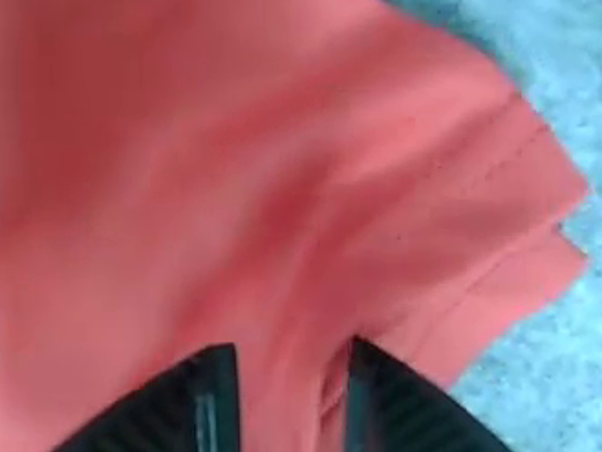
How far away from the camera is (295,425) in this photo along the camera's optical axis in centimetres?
14.1

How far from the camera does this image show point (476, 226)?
129 mm

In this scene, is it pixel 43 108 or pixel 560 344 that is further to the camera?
pixel 560 344

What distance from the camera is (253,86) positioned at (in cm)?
12.2

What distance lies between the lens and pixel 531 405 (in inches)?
6.09

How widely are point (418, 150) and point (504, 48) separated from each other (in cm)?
1.9

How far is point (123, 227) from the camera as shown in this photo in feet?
0.43

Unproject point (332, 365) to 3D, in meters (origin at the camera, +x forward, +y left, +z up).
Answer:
(0.136, -0.005, -0.023)

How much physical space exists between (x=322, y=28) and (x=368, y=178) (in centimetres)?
2.4

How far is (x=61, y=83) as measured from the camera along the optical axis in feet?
0.40

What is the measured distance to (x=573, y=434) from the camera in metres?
0.16

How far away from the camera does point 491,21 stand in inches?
4.70

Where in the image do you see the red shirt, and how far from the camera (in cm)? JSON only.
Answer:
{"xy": [74, 150], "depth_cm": 12.5}

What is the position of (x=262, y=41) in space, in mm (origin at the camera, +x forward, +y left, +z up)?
(119, 6, 27)

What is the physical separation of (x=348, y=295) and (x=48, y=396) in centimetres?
5.4

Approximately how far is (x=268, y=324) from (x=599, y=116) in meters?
0.06

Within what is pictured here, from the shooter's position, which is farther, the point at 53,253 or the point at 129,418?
the point at 53,253
